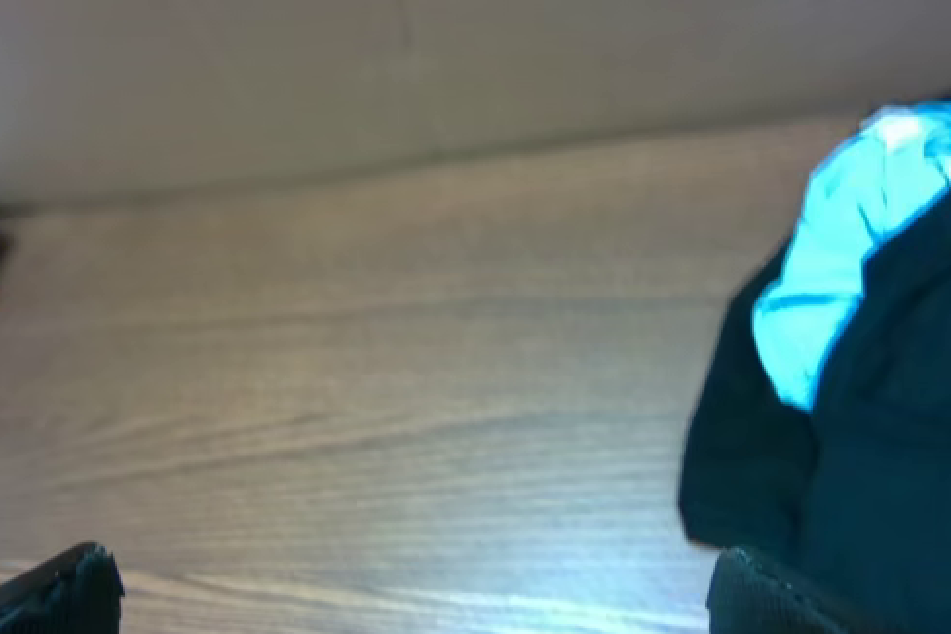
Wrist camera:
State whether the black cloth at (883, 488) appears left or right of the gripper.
Right
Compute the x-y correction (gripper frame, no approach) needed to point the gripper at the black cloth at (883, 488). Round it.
0.25 m to the right / 0.13 m down
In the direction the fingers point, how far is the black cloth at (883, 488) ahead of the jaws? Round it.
0.20 m
